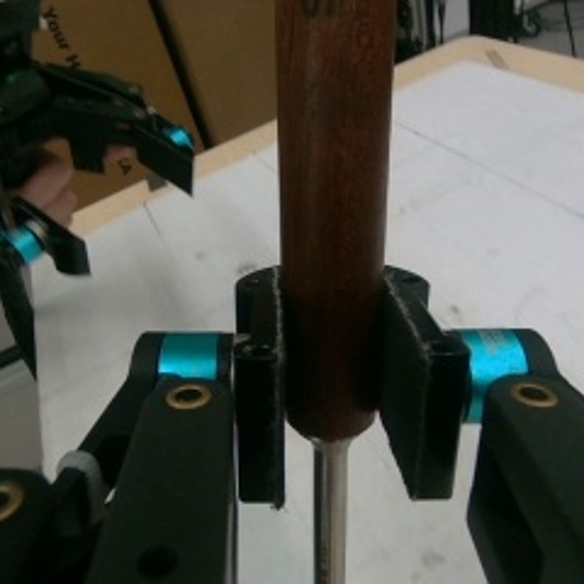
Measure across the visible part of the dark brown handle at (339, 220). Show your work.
Actual size ≈ 1.6 cm
Endpoints: (281, 220), (383, 220)
Apparent size = 383 - 281 = 102 px
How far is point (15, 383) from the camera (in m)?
1.402
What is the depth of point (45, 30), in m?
1.588
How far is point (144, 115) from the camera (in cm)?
28.3
